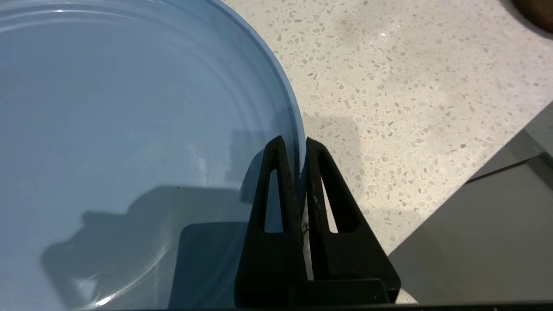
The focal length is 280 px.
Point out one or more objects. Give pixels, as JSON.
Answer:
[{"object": "pale-blue plate", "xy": [129, 129]}, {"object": "speckled counter", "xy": [410, 86]}]

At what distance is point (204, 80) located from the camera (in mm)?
163
